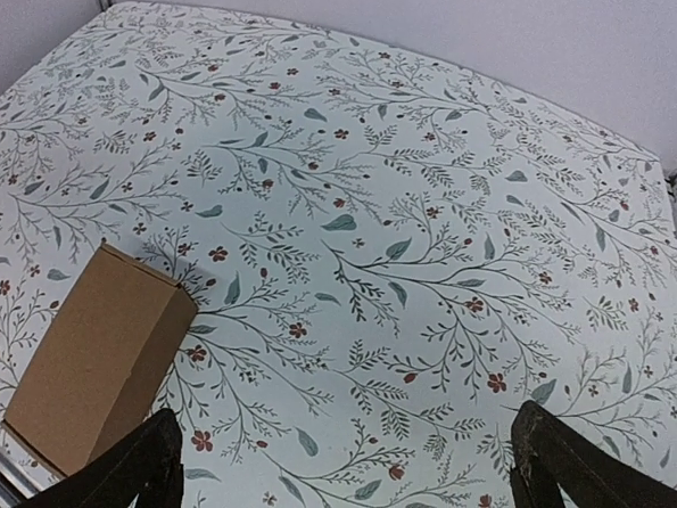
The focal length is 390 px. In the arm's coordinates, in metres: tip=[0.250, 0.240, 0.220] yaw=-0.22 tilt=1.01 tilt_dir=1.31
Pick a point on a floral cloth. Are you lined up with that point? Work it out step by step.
Floral cloth: at (414, 251)
Where the gripper would land if lowered vertically: (327, 447)
Offset right in the picture ≈ 0.084 m
Offset up in the picture ≈ 0.179 m
Picture right, in the arm's axes = (cos(yaw), sin(yaw)) = (cos(-0.22), sin(-0.22)) = (0.976, -0.218)
Picture up, in the arm's axes = (-sin(yaw), cos(yaw)) = (0.218, 0.976)
Move = offset right × picture right + offset up × picture up = 0.084 × (0.976, -0.218) + 0.179 × (0.218, 0.976) = (0.121, 0.156) m
Goal = tip + move = (0.250, 0.240) + (0.121, 0.156) = (0.371, 0.396) m
Distance to move = √(0.121² + 0.156²) = 0.197 m
Lined up (within 0.02 m)? 0.197 ≥ 0.02, so no
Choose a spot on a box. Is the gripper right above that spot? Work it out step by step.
Box: at (88, 387)
Where the gripper would land if lowered vertically: (327, 447)
Offset right in the picture ≈ -0.177 m
Offset up in the picture ≈ 0.024 m
Picture right, in the arm's axes = (cos(yaw), sin(yaw)) = (cos(-0.22), sin(-0.22)) = (0.976, -0.218)
Picture up, in the arm's axes = (-sin(yaw), cos(yaw)) = (0.218, 0.976)
Move = offset right × picture right + offset up × picture up = -0.177 × (0.976, -0.218) + 0.024 × (0.218, 0.976) = (-0.168, 0.062) m
Goal = tip + move = (0.250, 0.240) + (-0.168, 0.062) = (0.082, 0.302) m
Distance to move = √((-0.168)² + 0.062²) = 0.179 m
Lined up (within 0.02 m)? 0.179 ≥ 0.02, so no
